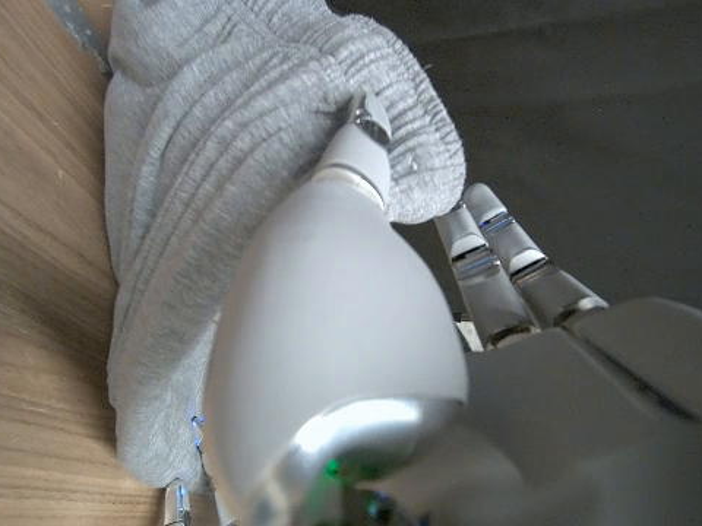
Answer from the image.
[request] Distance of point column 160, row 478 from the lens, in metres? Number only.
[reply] 0.256
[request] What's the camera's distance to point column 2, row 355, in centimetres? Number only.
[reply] 18.2
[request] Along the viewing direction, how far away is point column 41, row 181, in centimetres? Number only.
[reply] 19.7
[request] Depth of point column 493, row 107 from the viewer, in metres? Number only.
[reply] 0.429
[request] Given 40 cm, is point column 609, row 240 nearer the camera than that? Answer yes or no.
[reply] No
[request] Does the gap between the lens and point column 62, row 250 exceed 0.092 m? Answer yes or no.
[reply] Yes
